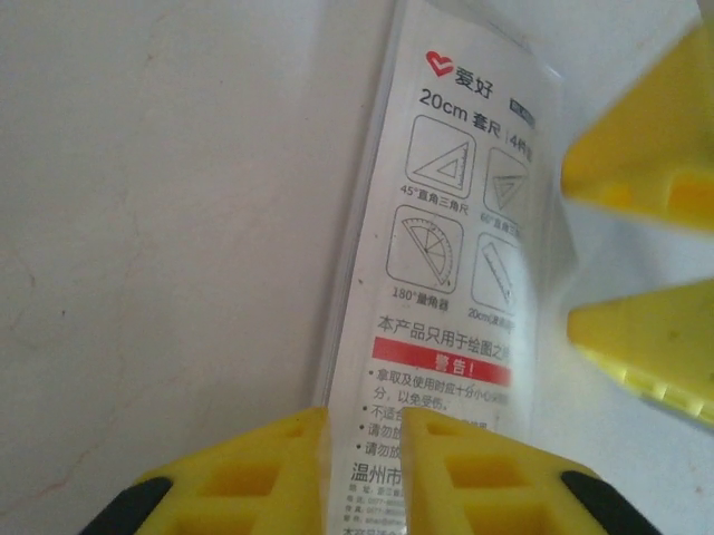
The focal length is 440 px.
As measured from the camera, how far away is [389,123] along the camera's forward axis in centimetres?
14.7

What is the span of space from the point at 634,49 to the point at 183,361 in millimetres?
266

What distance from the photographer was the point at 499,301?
0.153 metres

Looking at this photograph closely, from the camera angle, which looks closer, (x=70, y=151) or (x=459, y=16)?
(x=70, y=151)

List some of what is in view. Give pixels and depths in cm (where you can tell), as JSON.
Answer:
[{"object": "clear ruler-set packet", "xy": [457, 279]}, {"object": "white bench", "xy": [167, 223], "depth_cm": 11.0}]

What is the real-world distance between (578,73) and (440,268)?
0.440 ft

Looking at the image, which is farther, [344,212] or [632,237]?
[632,237]

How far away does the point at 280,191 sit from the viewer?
12.6cm

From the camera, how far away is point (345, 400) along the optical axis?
0.416 ft

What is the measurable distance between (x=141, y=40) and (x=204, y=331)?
0.253 feet

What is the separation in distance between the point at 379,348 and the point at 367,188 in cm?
5.0

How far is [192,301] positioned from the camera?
0.111 metres

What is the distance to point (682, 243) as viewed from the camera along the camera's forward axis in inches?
8.60

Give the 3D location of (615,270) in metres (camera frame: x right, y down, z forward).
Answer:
(0.111, 0.001, 0.188)

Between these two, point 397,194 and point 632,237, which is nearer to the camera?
point 397,194

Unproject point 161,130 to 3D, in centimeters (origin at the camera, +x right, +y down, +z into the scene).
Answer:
(-5.0, -3.5, 11.2)

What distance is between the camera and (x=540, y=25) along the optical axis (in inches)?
7.66

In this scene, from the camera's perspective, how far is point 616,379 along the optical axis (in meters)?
0.175
